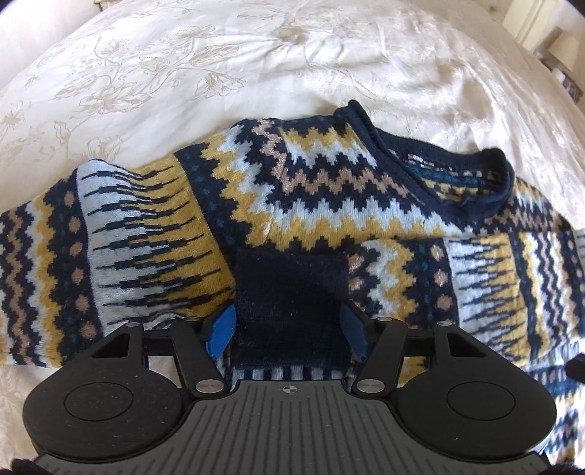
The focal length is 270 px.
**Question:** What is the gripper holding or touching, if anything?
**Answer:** A folded part of the knitwear

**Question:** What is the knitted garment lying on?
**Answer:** The knitted garment is lying on a wrinkled white cloth.

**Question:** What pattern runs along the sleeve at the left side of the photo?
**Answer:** Stripes

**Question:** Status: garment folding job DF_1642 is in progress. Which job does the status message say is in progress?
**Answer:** The job in progress is DF_1642.

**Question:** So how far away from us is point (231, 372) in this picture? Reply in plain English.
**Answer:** I'd estimate 13.1 centimetres.

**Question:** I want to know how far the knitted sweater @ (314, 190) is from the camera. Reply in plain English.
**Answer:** Depth: 17.9 centimetres.

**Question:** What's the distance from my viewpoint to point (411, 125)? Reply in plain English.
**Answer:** 22.7 centimetres, roughly.

